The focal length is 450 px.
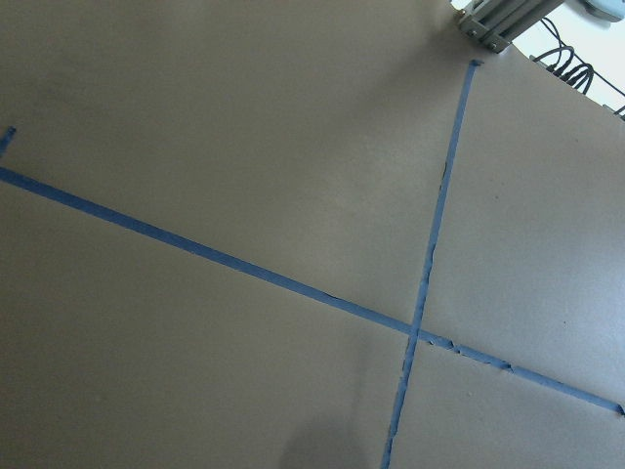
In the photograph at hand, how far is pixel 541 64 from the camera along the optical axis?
66.3cm

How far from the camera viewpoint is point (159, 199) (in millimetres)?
391

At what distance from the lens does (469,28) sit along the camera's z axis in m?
0.563

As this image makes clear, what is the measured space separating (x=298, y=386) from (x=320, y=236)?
140 millimetres

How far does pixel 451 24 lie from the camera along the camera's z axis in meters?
0.562

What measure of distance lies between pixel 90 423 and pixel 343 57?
418mm

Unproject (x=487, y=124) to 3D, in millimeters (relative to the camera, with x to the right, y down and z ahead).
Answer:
(214, -138, 555)

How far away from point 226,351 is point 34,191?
0.199 metres

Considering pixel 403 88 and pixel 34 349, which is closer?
pixel 34 349

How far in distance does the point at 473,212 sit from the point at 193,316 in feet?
1.080

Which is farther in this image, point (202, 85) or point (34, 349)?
point (202, 85)

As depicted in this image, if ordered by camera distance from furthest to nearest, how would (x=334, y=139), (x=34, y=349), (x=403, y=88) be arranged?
(x=403, y=88), (x=334, y=139), (x=34, y=349)

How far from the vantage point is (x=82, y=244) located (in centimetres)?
36.2

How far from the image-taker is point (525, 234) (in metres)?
0.547

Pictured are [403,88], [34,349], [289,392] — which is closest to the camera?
[34,349]

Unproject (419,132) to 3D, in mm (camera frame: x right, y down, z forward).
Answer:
(120, -118, 512)

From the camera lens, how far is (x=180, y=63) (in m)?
0.420

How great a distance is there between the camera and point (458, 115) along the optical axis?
1.770 ft

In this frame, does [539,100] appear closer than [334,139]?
No

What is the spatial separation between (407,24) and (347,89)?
0.129 metres

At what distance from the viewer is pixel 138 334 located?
36.5 cm

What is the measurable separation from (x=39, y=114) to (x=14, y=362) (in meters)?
0.195

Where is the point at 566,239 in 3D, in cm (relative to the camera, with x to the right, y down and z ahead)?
(32.0, 0.3, 57.1)
